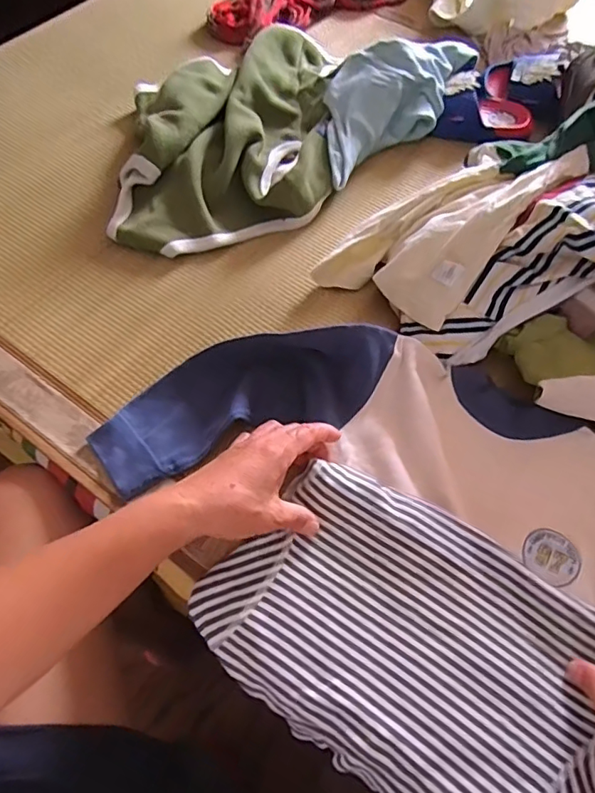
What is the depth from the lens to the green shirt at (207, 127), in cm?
66.9
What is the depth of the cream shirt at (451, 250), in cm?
55.7
